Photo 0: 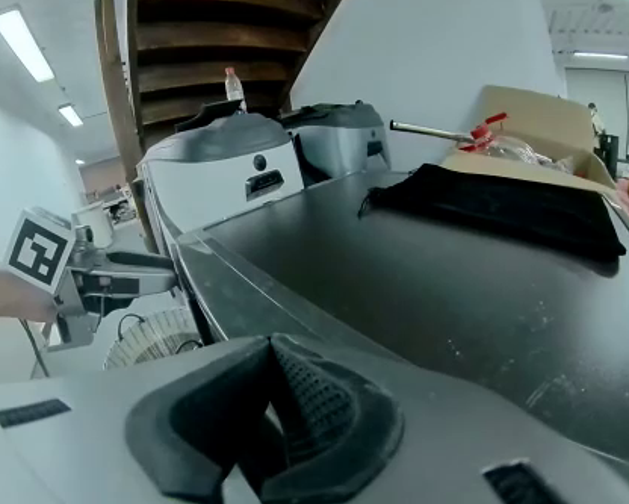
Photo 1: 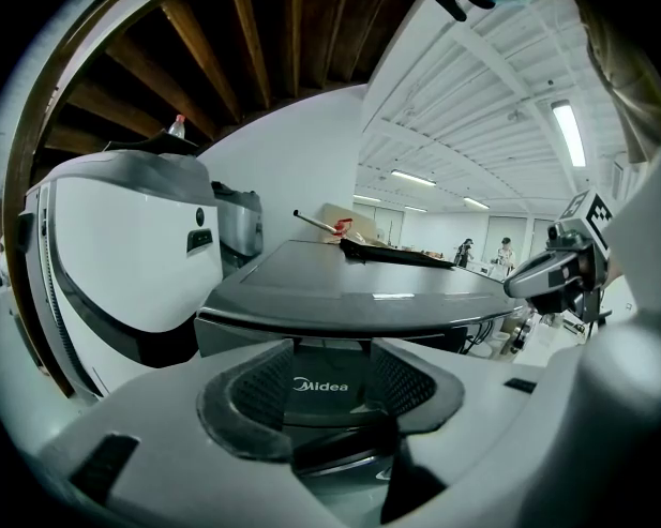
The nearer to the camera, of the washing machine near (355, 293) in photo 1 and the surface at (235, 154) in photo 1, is the washing machine near (355, 293) in photo 1.
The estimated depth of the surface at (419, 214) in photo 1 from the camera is 5165 millimeters.
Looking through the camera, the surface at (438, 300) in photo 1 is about 172 millimeters away.
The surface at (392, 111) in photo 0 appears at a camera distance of 1239 millimeters.
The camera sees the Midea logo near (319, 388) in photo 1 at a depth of 105 millimeters.
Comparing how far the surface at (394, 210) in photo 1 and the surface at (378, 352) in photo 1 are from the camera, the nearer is the surface at (378, 352) in photo 1.
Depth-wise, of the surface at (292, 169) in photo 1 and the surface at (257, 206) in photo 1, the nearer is the surface at (257, 206) in photo 1.
